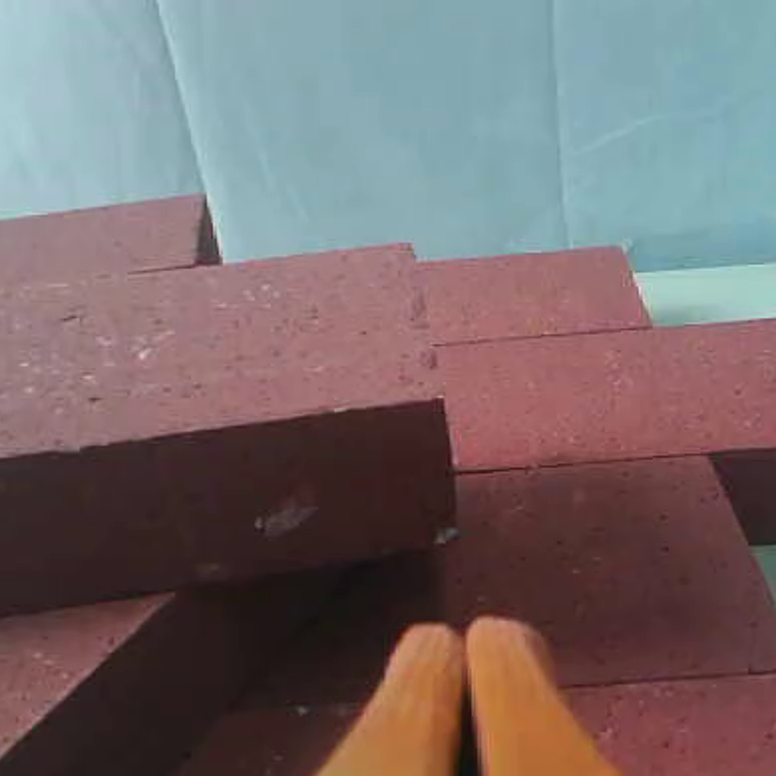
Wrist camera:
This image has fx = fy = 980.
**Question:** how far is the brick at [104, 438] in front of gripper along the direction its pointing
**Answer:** I'd say 13.2 cm.

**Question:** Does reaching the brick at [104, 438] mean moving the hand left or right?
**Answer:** Left, judging by the image.

